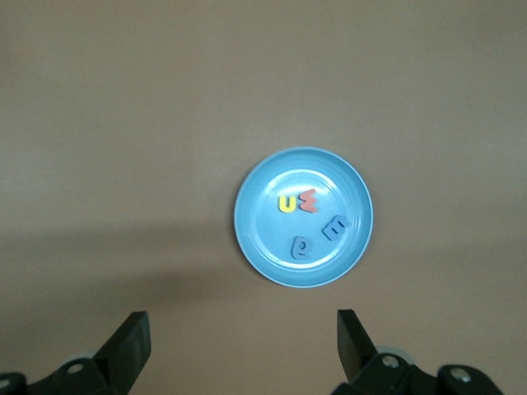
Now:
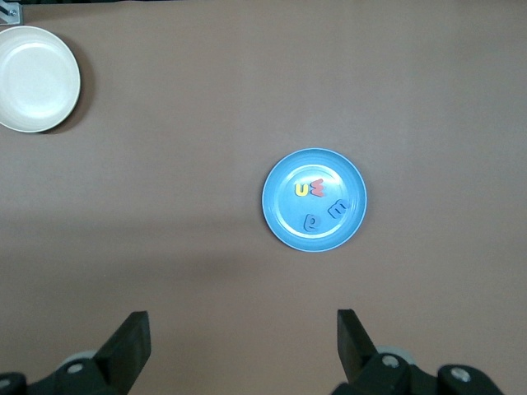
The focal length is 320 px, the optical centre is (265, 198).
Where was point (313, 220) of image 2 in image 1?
[303, 244]
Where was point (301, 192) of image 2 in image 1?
[287, 208]
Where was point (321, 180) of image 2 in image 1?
[313, 191]
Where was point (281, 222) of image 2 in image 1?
[260, 249]
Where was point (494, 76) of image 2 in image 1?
[514, 60]
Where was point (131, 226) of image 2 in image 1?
[43, 262]
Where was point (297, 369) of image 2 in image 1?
out of view
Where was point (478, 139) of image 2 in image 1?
[498, 137]
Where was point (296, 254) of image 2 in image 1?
[282, 291]
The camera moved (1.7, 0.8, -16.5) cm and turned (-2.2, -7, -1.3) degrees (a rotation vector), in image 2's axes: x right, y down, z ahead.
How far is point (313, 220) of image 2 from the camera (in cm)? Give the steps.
In image 1: (303, 244)
Lens distortion: small
Corrected for the turn = (303, 244) rotated by (2.2, 7, 1.3) degrees = (342, 234)
Shift in x = 342 − 313 = 29 px
Pixels from centre = 342 − 265 = 77 px
Depth = (focal length × move right − pixels from centre × move ahead) ÷ shift = (320 × 1.7 − 77 × (-16.5)) ÷ 29 = (544 − (-1270.5)) ÷ 29 = 1814.5 ÷ 29 = 62.6 cm
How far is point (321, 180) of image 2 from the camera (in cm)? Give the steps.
In image 1: (313, 191)
Lens distortion: small
Corrected for the turn = (313, 191) rotated by (2.2, 7, 1.3) degrees = (354, 180)
Shift in x = 354 − 321 = 33 px
Pixels from centre = 354 − 265 = 89 px
Depth = (focal length × move right − pixels from centre × move ahead) ÷ shift = (320 × 1.7 − 89 × (-16.5)) ÷ 33 = (544 − (-1468.5)) ÷ 33 = 2012.5 ÷ 33 = 61.0 cm
